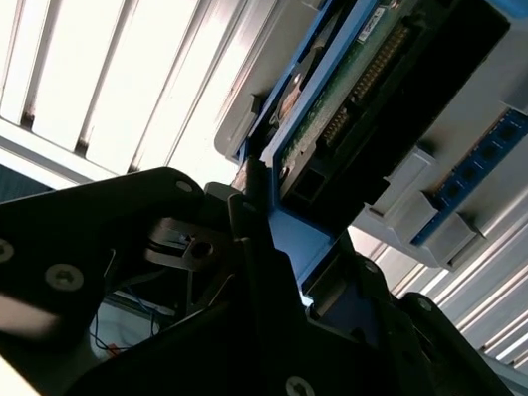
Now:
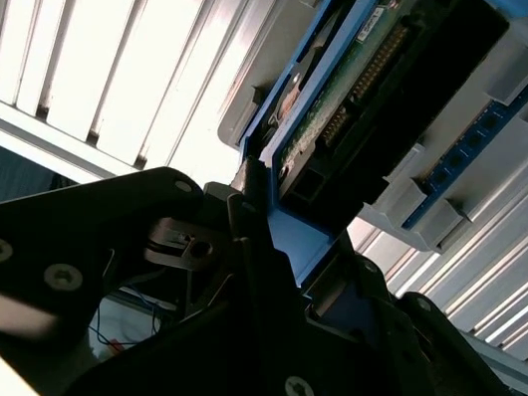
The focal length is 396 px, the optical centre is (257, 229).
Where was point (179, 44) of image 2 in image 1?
[173, 48]
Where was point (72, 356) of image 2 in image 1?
on the gripper
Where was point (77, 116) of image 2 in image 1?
[64, 125]
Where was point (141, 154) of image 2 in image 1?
[134, 165]
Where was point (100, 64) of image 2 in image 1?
[88, 69]
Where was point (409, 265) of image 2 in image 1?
[417, 280]
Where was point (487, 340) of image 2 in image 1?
[498, 358]
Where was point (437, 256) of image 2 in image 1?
[447, 272]
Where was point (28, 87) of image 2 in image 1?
[12, 93]
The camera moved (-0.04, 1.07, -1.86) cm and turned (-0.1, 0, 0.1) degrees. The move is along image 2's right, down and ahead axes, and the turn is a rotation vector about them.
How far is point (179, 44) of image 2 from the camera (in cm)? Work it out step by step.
Same point in image 1: (173, 48)
Lens distortion: small
Corrected for the turn = (173, 48) rotated by (0.1, 0, -0.1) degrees = (173, 47)
Disparity in x = 173 - 179 = -6 px, too small to triangulate
Depth ~ 26.4 cm
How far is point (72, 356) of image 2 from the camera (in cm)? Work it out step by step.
Same point in image 1: it moves with the camera, so can't triangulate
Depth ~ 6.9 cm
